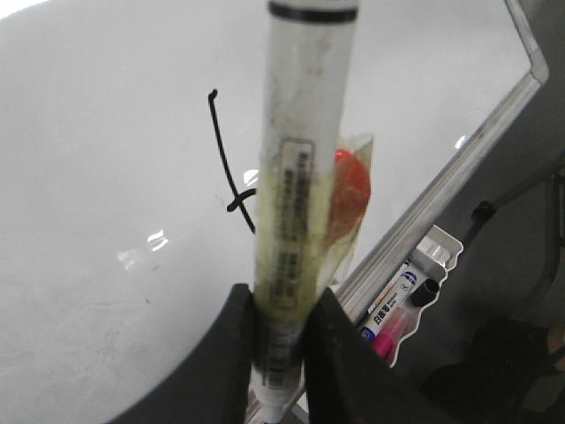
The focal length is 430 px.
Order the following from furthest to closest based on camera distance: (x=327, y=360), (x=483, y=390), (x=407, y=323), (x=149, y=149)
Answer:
1. (x=483, y=390)
2. (x=407, y=323)
3. (x=149, y=149)
4. (x=327, y=360)

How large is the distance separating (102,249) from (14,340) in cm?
3.8

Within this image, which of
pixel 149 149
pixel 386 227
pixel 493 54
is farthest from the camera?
pixel 493 54

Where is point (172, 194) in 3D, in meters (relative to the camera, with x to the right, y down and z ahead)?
(-0.045, 0.000, 0.177)

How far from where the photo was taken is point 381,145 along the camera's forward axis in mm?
260

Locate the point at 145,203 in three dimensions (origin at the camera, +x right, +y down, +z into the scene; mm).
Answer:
(-53, 4, 170)

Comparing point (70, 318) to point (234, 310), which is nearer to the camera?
point (234, 310)

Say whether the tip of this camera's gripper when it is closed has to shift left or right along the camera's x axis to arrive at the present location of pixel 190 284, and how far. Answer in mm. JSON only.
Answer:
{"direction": "left", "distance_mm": 37}

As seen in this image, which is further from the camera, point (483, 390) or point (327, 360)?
point (483, 390)

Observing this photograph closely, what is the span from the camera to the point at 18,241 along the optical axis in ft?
0.471

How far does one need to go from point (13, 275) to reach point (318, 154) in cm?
11.6

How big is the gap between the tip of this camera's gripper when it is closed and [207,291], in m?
0.071

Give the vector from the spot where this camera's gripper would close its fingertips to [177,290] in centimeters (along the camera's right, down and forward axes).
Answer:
(-4.1, 0.5, 5.6)

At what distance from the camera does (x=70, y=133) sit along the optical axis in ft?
0.516

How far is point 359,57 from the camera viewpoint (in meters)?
0.259

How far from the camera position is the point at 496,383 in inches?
28.22

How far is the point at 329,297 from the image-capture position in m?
0.105

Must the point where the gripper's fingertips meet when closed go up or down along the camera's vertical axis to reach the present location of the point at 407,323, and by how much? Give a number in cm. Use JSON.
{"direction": "down", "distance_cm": 8.4}

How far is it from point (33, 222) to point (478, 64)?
0.325 metres

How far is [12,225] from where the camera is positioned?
0.470ft

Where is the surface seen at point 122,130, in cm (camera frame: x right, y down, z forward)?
(-6.2, -2.5, 16.8)

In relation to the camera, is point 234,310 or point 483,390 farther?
point 483,390

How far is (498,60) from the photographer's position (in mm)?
361

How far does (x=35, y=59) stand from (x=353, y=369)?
147 mm

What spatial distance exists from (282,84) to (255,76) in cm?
14.1

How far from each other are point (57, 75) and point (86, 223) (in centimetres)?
5.4

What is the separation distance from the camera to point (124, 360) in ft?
0.519
